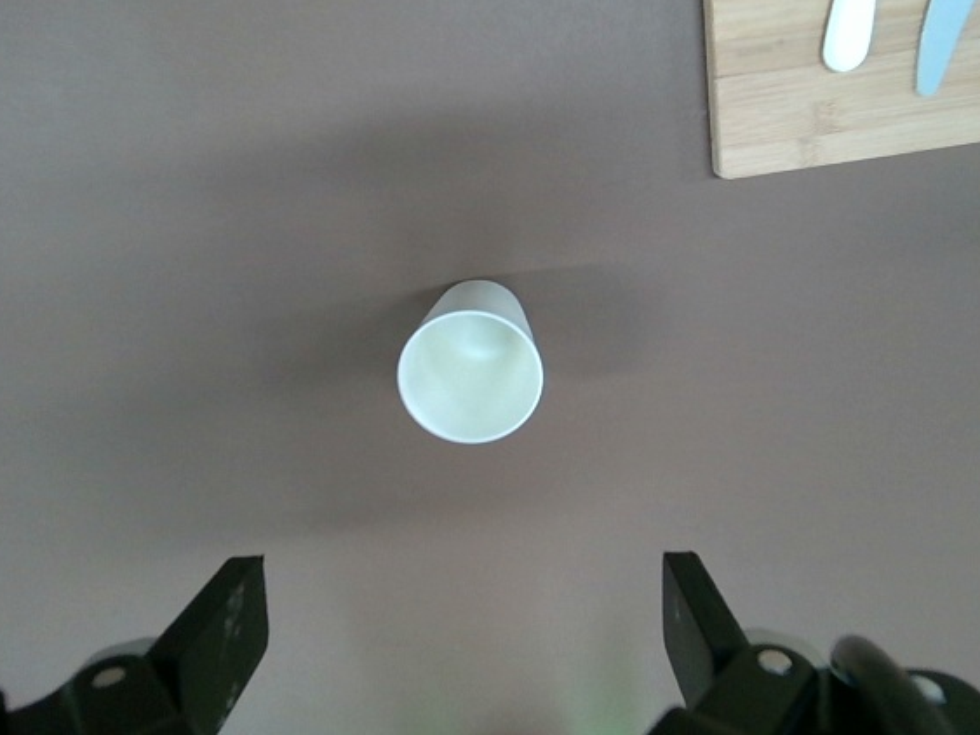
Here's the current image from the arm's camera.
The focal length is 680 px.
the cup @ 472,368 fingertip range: 10.1 in
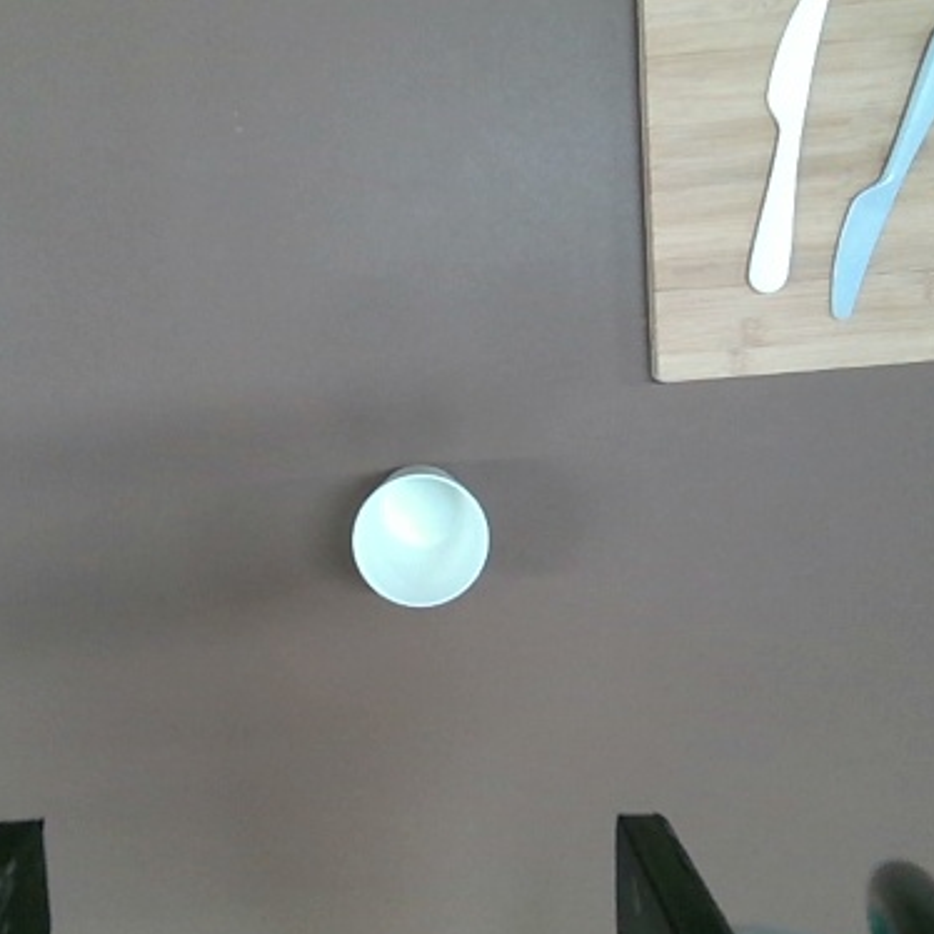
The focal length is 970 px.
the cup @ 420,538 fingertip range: 17.2 in
